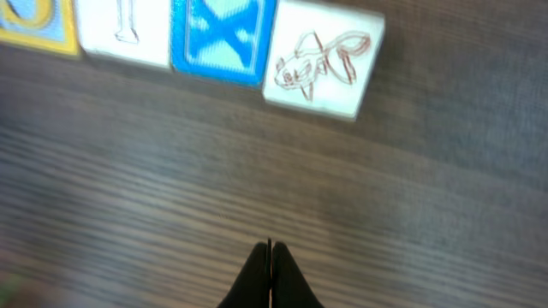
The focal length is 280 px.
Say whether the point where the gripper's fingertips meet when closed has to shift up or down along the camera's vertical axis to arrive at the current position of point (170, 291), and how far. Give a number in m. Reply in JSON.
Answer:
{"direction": "down", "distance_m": 0.053}

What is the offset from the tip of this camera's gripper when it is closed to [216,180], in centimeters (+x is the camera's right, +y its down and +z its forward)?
(-2.7, -2.1, 4.2)

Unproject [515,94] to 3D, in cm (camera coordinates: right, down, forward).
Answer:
(9.4, -2.3, 10.6)

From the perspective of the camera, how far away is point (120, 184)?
0.14 meters

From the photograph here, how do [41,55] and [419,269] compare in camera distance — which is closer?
[41,55]

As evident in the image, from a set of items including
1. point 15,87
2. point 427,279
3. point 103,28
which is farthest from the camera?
point 427,279

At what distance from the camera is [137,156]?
13.6cm

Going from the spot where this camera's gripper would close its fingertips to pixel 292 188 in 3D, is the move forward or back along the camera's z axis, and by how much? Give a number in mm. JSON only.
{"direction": "forward", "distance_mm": 39}

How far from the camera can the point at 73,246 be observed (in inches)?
6.59

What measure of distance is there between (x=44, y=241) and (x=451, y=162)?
0.749 feet

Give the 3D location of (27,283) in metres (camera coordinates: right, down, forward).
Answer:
(-0.165, 0.089, 0.187)

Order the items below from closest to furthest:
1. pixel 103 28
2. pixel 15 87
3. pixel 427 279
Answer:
pixel 103 28
pixel 15 87
pixel 427 279

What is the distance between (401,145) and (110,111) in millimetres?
131

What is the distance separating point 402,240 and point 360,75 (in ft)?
0.32

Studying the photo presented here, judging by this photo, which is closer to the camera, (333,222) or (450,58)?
(450,58)

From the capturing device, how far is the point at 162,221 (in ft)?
0.50

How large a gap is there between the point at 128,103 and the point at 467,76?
142 millimetres

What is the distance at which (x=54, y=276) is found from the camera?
0.18m

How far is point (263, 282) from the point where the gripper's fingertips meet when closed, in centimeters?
2.9

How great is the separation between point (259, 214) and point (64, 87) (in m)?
0.11

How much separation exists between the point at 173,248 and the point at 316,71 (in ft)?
0.43

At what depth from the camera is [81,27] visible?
0.08 meters

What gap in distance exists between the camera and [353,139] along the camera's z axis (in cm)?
12.1

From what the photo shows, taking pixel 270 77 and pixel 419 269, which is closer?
pixel 270 77

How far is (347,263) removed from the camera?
150 mm

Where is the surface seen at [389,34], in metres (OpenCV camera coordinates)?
(0.044, -0.044, 0.102)

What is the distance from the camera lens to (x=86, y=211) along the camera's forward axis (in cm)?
15.5
